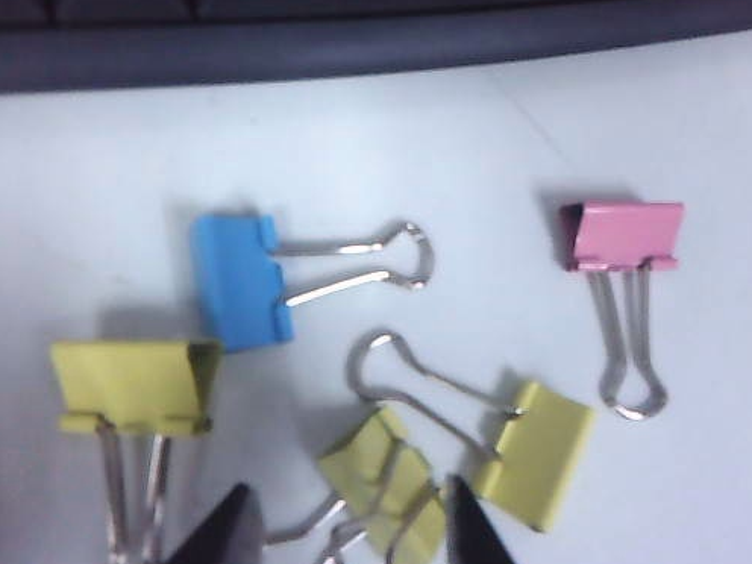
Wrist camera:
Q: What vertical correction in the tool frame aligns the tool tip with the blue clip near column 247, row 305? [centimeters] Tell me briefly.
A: Estimate: 0.4 centimetres up.
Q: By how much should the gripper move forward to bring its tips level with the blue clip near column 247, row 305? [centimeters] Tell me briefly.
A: 4.0 centimetres forward.
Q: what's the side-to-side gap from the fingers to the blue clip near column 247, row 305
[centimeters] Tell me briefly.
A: Something like 2.3 centimetres left.
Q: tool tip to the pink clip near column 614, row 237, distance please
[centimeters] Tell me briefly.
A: 8.7 centimetres away.
